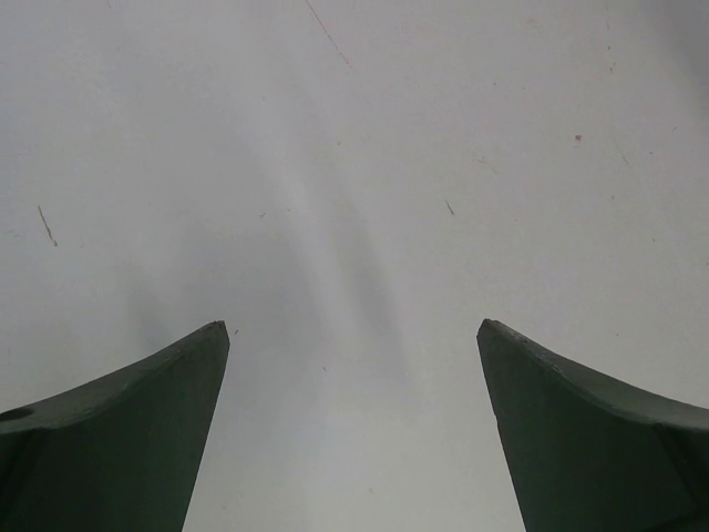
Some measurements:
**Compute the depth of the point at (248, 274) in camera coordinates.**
Relative to the camera, the point at (248, 274) sits at a depth of 26.5 centimetres.

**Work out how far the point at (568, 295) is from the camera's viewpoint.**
Seen from the camera, the point at (568, 295) lies at a depth of 29.2 centimetres.

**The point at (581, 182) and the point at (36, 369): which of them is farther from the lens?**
In this photo, of the point at (581, 182) and the point at (36, 369), the more distant one is the point at (581, 182).

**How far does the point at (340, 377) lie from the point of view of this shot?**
The scene depth at the point at (340, 377) is 26.7 centimetres.

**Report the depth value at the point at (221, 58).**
The point at (221, 58) lies at roughly 27.4 centimetres from the camera.

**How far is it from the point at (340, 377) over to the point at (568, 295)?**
In the real scene, the point at (340, 377) and the point at (568, 295) are separated by 16.3 centimetres, point to point.

